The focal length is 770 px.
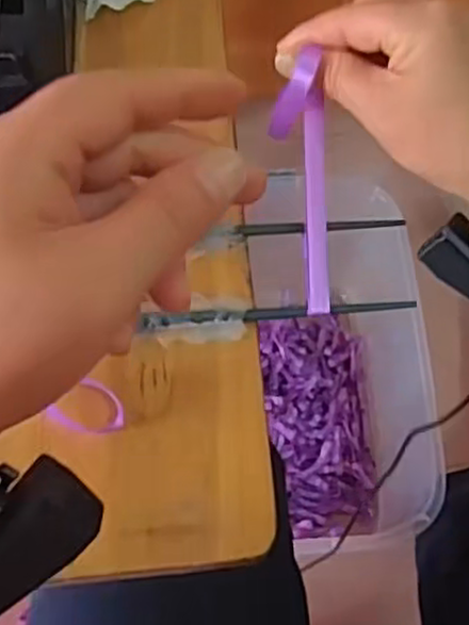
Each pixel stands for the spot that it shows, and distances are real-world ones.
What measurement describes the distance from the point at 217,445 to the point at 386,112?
0.561 ft

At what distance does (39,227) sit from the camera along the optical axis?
207 mm

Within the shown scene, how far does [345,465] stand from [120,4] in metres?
0.732

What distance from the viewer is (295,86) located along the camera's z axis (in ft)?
1.219

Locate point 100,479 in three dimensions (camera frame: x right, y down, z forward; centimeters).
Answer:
(-6.0, 7.6, 35.1)

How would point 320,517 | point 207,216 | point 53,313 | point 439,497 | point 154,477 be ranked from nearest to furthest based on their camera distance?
point 53,313 → point 207,216 → point 154,477 → point 439,497 → point 320,517

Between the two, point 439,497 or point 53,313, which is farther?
point 439,497

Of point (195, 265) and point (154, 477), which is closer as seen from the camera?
point (154, 477)

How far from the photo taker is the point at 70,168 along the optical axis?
0.726 feet

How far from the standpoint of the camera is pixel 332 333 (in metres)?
1.136

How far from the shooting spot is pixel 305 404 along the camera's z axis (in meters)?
1.060

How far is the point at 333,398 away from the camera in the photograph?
1.072 meters

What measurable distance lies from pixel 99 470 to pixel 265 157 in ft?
3.179

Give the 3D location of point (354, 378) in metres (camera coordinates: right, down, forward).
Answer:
(0.174, 0.096, 1.107)

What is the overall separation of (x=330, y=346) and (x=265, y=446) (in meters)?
0.777

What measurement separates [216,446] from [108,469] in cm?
5.0

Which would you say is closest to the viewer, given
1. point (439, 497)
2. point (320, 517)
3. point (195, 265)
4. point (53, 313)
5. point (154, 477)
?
point (53, 313)

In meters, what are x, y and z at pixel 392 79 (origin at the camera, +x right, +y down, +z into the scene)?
(0.071, -0.105, 0.342)

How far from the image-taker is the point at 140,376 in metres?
0.368

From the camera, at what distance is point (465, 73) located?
0.331m

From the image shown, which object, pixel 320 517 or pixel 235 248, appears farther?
pixel 320 517

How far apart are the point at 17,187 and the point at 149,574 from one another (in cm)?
19.1

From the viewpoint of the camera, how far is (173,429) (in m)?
0.360
